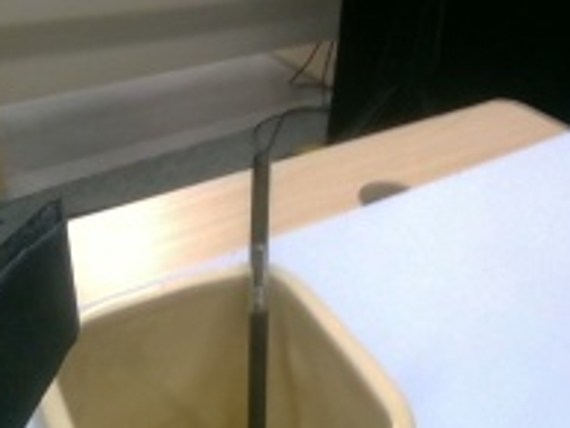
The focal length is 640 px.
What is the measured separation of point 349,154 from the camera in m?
0.530

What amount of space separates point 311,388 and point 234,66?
178.2 cm

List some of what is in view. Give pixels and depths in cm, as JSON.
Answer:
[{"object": "cup", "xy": [329, 408], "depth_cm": 19.9}, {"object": "dark utensil", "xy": [258, 314], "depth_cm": 20.2}]

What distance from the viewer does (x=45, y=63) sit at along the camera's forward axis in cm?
136.9

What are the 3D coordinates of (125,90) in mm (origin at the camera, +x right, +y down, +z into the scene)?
(-420, -330, 1685)

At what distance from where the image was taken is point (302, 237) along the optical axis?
0.400 metres

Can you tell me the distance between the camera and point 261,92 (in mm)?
1989

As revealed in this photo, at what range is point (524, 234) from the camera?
1.401 ft

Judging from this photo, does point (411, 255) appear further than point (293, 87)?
No

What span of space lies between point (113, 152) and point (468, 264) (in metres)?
1.444

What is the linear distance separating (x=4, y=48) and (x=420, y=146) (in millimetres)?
1053

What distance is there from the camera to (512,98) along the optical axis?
131.4cm

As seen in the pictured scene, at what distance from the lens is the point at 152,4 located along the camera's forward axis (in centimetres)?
145.7

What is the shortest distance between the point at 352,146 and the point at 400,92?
40.67 inches

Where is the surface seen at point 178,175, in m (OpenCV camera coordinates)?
(-0.280, -0.104, 1.701)

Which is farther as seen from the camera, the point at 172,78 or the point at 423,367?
the point at 172,78

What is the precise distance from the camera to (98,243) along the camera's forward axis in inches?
16.04

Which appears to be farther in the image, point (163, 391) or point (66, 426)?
point (163, 391)
